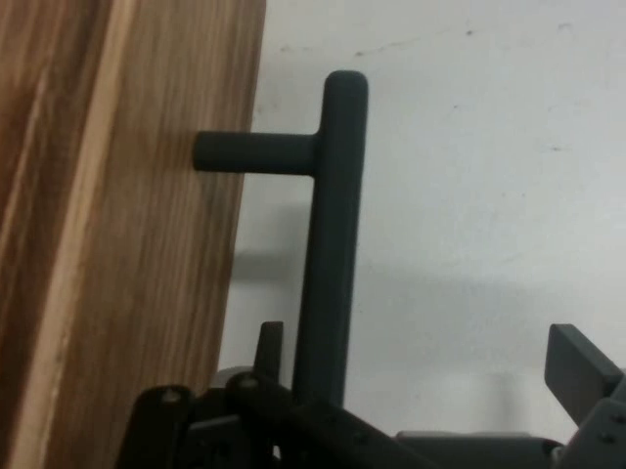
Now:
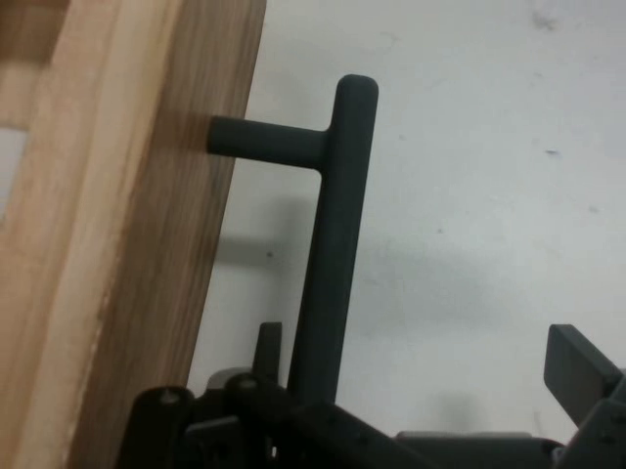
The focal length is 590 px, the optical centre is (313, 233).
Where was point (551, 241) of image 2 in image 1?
out of view
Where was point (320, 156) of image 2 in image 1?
moved
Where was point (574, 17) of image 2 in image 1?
out of view
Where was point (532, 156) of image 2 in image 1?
out of view
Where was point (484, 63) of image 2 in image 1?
out of view
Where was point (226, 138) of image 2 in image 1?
moved
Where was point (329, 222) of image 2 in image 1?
moved
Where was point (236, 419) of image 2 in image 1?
on the gripper
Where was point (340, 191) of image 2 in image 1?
moved
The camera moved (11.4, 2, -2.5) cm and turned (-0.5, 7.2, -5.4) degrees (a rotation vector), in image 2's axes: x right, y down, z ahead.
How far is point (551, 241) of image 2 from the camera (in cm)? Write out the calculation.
In image 1: out of view, so can't triangulate
Depth by eye ≈ 26.7 cm
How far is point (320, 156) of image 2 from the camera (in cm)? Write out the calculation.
In image 1: it moved, so can't triangulate
Depth by eye ≈ 18.6 cm
